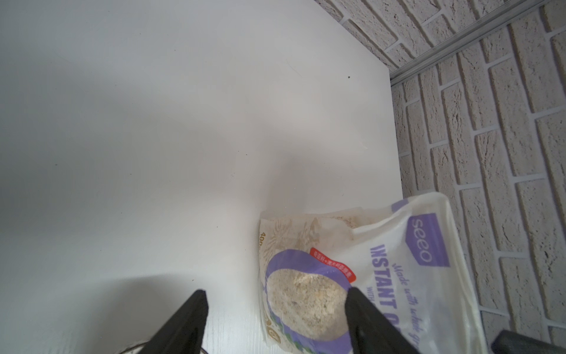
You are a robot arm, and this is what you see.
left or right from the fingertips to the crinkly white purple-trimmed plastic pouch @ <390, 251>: right
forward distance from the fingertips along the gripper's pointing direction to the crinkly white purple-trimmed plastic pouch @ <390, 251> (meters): 0.050
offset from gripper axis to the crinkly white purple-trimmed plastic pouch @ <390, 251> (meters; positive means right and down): (0.085, 0.026)
